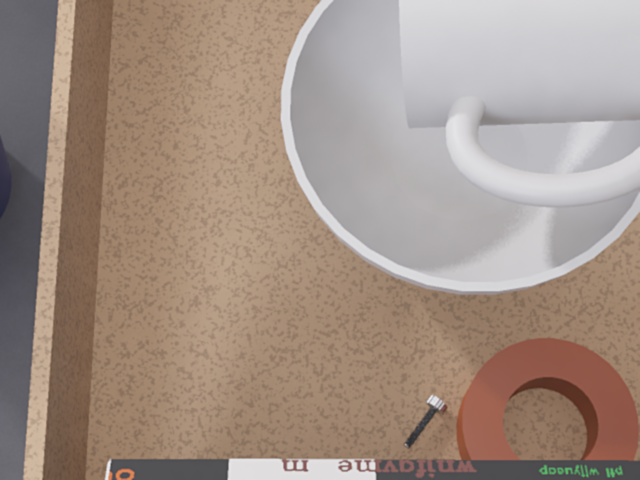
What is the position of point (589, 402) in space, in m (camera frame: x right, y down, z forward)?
(0.091, 0.055, 0.436)

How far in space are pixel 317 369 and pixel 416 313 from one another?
4.1 centimetres

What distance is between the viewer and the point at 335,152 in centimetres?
46.7

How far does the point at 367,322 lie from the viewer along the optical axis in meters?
0.46

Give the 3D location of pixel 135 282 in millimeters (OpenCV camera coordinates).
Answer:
(-67, 15, 465)

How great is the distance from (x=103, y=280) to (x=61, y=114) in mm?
79

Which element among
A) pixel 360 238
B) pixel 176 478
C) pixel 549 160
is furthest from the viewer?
pixel 549 160

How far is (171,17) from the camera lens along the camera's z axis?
0.50 metres

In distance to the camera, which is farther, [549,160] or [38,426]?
[549,160]

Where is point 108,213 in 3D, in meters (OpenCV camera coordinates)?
(-0.078, -0.010, 0.474)

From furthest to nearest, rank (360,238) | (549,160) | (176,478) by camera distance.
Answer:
(549,160)
(360,238)
(176,478)

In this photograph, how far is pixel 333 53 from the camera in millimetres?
465

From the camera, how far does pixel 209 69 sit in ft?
1.61

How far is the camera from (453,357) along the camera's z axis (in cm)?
45.7

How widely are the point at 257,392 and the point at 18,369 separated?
86 mm

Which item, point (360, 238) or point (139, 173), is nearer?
point (360, 238)

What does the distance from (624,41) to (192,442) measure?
0.648 ft

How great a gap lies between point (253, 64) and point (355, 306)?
103mm

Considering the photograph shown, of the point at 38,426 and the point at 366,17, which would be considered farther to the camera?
the point at 366,17

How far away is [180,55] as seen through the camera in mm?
494

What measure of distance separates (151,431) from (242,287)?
0.06 metres

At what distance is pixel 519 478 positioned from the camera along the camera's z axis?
0.36 m

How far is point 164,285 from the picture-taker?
0.47 metres
